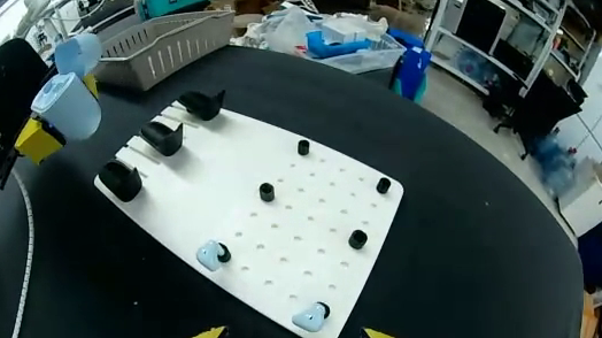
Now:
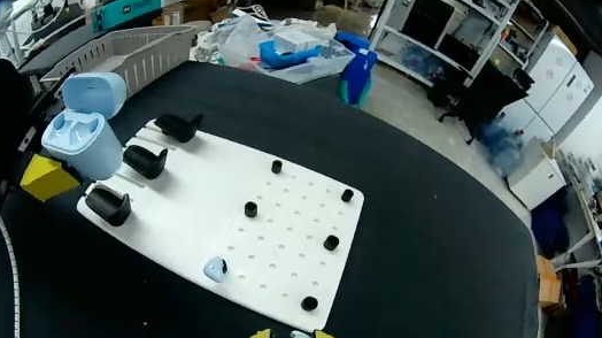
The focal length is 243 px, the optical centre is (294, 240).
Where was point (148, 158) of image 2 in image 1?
[164, 133]
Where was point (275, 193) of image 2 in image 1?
[298, 177]
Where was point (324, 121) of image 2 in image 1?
[366, 106]
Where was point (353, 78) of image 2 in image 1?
[407, 78]
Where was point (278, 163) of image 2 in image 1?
[305, 144]
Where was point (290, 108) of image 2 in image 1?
[329, 91]
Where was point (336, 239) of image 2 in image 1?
[364, 236]
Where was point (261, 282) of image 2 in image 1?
[267, 277]
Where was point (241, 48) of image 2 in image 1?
[290, 39]
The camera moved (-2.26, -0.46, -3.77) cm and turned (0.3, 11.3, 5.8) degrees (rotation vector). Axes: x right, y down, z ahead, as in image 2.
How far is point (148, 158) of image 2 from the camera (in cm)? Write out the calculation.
In image 1: (164, 133)
Lens distortion: too large to triangulate
Depth ≈ 20.3 cm
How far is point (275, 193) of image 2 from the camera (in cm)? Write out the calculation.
In image 1: (298, 177)
Lens distortion: small
Corrected for the turn = (298, 177) rotated by (-0.3, -11.3, -5.8) degrees = (243, 180)
Parallax in x = 243 - 275 = -32 px
Pixels from centre = 243 - 294 = -51 px
Depth = (focal length × move right - pixels from centre × move ahead) / parallax = (243 × (-2.26) - (-51) × (-3.77)) / (-32) = (-549.18 - 192.27) / (-32) = -741.45 / (-32) = 23.2 cm
